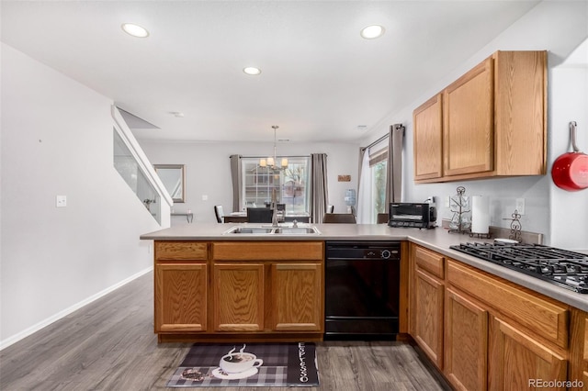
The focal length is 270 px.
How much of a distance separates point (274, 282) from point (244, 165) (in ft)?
15.6

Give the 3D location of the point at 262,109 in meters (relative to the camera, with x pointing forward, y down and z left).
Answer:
(3.90, -1.25, 0.46)

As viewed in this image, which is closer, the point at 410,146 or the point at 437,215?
the point at 437,215

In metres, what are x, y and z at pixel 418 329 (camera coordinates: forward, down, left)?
(1.98, 0.99, -0.92)

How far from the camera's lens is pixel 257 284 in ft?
6.93

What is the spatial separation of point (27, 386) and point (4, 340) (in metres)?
0.76

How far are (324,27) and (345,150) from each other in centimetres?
468

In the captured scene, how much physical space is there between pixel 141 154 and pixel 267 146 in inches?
117

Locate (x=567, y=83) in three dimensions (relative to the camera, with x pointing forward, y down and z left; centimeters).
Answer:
(153, -64, -156)

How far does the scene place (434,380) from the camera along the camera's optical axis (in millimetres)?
1765

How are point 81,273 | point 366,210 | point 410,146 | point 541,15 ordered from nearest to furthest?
point 541,15 → point 81,273 → point 410,146 → point 366,210

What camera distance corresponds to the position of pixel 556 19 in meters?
1.57

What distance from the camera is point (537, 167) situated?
1.57 m

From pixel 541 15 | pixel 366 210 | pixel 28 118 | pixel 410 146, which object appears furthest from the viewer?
pixel 366 210

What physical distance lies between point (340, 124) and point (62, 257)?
13.7 ft

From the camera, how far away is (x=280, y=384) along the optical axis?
5.62 ft

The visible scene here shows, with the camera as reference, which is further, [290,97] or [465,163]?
[290,97]

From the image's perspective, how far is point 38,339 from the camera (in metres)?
2.25

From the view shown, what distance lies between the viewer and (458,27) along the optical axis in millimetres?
1941

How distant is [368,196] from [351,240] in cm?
383

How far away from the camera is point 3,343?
212 centimetres

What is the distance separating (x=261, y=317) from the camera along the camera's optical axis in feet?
6.95
